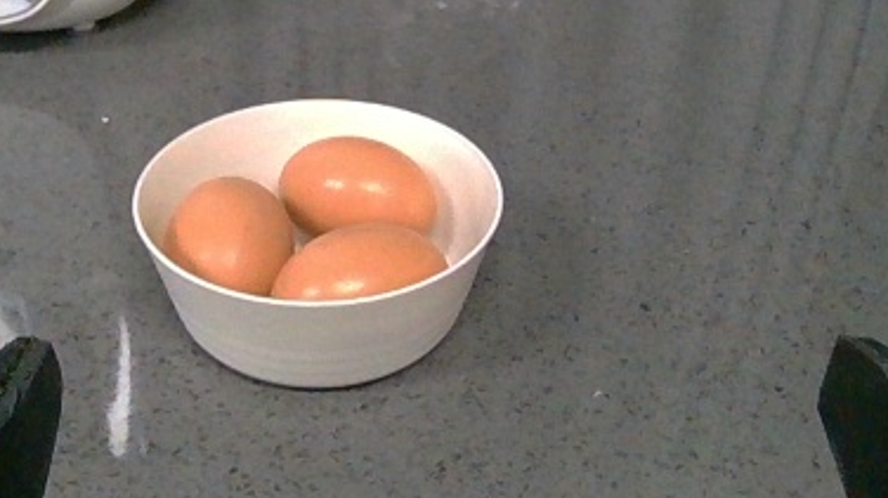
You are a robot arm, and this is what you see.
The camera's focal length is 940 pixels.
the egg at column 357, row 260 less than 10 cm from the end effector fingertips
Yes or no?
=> no
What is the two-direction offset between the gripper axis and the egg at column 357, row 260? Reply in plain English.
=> The in-plane displacement from the gripper axis to the egg at column 357, row 260 amounts to 0.5 cm left and 9.6 cm down.
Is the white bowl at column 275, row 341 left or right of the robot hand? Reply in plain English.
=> Compared with the jaws, the white bowl at column 275, row 341 is off to the left.
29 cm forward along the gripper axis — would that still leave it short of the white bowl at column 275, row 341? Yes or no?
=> no
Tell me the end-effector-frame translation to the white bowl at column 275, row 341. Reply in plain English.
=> The fingertips will meet the white bowl at column 275, row 341 after a gripper-frame move of 2.9 cm left, 11.3 cm down and 13.2 cm forward.
